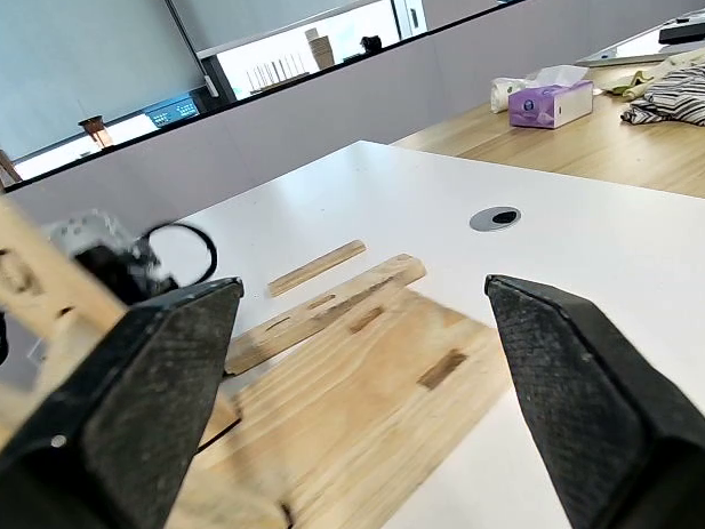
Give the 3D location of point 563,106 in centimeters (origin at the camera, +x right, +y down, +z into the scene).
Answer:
(36.7, -27.3, 61.0)

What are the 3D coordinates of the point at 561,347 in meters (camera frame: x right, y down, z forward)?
(0.040, 0.016, 0.065)

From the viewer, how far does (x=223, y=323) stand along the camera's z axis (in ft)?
0.293

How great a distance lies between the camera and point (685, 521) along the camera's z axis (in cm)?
4.3

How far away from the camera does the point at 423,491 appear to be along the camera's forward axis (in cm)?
17.5

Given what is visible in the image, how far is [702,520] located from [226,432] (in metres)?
0.264

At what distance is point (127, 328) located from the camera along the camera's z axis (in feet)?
0.210

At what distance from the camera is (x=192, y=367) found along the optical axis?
0.240ft

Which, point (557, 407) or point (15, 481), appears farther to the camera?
point (557, 407)

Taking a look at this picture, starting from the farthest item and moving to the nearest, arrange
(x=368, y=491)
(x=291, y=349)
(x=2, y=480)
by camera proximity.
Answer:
(x=291, y=349) > (x=368, y=491) > (x=2, y=480)

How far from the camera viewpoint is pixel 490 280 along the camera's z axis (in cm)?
10.0

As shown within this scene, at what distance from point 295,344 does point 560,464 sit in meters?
0.276

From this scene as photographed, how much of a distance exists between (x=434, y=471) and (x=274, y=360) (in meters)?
0.175

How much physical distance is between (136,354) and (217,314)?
28 mm

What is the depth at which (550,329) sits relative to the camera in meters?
0.068

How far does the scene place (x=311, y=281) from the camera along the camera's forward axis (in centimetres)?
43.6

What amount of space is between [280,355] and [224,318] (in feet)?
0.784

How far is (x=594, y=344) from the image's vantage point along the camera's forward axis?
0.059 meters

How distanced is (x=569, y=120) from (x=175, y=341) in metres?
0.749

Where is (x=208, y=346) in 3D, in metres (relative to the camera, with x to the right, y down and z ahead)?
(-0.034, 0.019, 0.081)

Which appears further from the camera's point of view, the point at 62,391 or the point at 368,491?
the point at 368,491

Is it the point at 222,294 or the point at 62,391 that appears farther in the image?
the point at 222,294

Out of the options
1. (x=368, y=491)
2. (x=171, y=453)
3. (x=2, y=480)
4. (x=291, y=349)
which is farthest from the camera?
(x=291, y=349)
